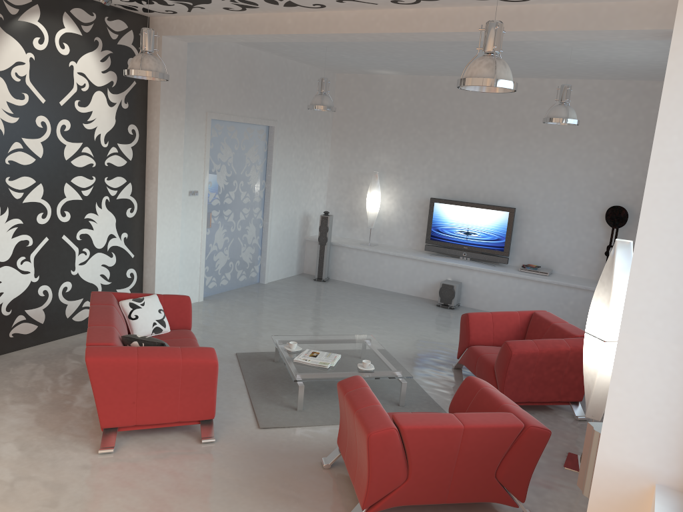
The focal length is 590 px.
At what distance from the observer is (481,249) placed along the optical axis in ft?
30.4

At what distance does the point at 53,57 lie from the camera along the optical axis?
570cm

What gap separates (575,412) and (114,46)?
233 inches

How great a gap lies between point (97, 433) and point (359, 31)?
4.07 m

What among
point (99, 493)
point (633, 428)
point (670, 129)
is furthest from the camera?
point (99, 493)

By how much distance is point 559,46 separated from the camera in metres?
6.26

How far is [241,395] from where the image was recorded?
5316 millimetres

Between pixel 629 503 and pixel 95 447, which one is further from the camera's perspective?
pixel 95 447

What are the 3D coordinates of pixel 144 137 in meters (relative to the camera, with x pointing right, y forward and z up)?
(-2.28, 6.85, 1.37)

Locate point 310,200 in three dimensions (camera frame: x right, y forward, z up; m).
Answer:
(-0.54, 10.29, 0.97)

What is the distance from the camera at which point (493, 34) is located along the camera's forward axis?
3666 mm

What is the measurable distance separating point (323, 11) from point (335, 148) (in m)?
5.01

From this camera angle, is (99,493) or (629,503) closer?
(629,503)

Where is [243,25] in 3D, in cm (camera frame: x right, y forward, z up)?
(-100, 604, 236)

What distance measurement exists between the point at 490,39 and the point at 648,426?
2524 mm

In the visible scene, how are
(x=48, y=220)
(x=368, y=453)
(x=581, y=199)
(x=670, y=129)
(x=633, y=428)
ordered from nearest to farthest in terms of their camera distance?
(x=670, y=129) → (x=633, y=428) → (x=368, y=453) → (x=48, y=220) → (x=581, y=199)

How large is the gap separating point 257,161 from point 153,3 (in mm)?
3314

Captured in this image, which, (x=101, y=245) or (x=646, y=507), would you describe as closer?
(x=646, y=507)

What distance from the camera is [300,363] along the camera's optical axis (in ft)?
17.8

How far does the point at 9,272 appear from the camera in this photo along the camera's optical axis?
5.67 meters

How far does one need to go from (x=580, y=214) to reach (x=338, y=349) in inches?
190

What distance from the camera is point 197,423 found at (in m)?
4.51

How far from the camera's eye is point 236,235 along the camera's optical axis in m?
8.79
